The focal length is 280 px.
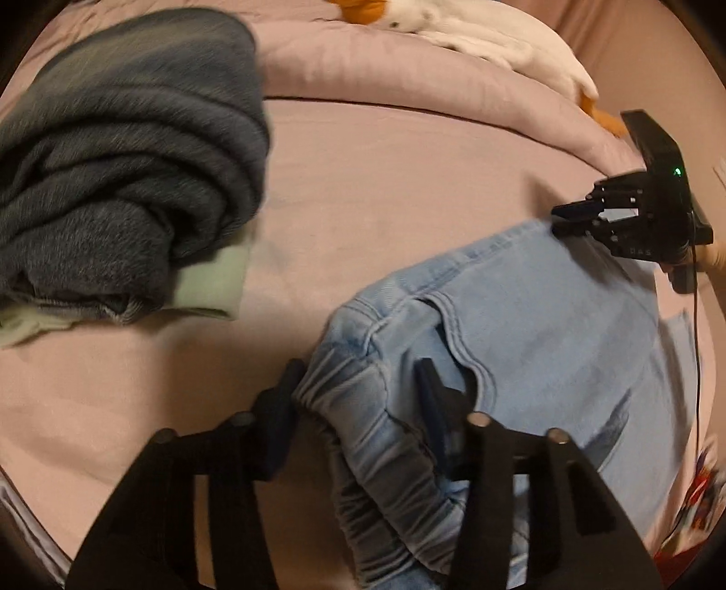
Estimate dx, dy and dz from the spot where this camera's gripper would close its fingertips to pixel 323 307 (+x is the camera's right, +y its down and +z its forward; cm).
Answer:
(-2.0, -3.0, 0.7)

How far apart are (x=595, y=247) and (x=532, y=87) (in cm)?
25.1

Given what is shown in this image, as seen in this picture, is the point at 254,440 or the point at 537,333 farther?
the point at 537,333

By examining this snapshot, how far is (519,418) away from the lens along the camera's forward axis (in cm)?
12.1

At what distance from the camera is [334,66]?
17.6 centimetres

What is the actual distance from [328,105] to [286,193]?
0.411 feet

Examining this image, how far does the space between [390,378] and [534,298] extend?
11.5 cm

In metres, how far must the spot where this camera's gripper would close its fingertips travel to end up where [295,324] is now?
0.039

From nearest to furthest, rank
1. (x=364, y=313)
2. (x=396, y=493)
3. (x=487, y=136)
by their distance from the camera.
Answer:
(x=396, y=493), (x=364, y=313), (x=487, y=136)

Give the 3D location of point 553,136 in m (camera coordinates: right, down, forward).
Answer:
(0.272, -0.230, 0.283)

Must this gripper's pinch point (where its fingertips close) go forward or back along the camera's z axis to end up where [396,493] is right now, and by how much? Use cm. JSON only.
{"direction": "back", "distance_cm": 3.9}

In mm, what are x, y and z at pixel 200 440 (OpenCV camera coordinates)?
(-47, 41, 63)

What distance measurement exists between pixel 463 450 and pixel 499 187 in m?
0.224

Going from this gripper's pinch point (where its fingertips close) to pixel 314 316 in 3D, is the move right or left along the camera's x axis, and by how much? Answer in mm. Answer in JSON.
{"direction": "left", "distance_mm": 24}

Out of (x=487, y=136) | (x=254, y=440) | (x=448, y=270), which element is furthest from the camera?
(x=487, y=136)

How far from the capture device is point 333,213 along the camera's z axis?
0.529 ft

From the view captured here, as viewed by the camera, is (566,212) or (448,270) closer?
(448,270)

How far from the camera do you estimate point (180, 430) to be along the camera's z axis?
94mm

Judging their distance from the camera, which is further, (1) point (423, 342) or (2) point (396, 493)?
(1) point (423, 342)

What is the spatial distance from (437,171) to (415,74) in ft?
0.351

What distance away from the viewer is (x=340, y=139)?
0.632ft

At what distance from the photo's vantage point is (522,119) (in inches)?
10.30

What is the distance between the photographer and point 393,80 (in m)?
0.197

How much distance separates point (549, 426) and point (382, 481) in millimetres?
102

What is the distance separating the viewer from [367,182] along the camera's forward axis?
0.176m

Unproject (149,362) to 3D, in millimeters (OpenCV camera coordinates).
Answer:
(-105, 32, 105)

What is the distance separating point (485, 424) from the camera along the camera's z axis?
0.239 feet
